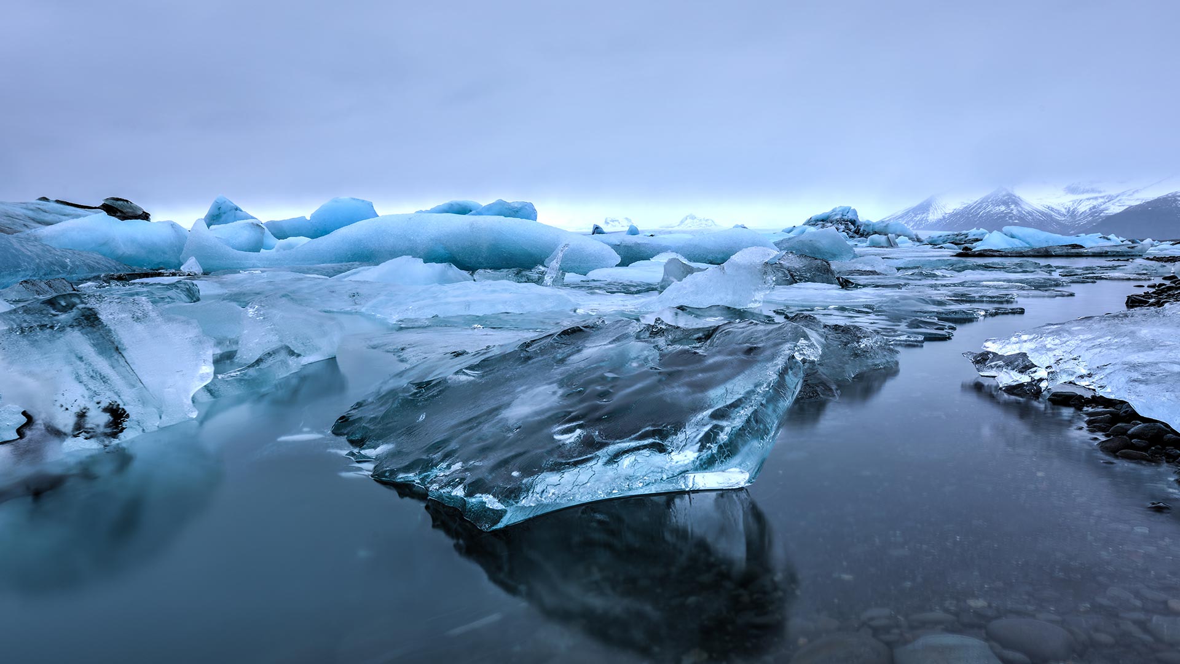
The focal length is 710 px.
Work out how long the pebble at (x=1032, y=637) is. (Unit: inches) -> Roughly 4.7 inches at its longest.
